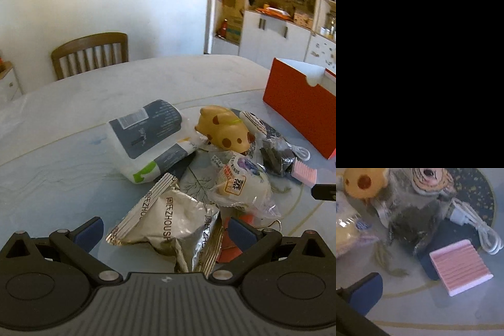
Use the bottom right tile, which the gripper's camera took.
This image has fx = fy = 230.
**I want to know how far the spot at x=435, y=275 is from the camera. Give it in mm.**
206 millimeters.

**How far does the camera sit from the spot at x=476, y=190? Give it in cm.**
26.4 centimeters.

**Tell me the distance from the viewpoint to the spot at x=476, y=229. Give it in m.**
0.229 meters.

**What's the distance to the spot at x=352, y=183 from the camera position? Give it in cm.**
21.8 centimeters.

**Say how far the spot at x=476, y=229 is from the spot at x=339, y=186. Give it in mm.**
175 millimeters.

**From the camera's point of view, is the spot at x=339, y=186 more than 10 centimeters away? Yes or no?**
Yes.

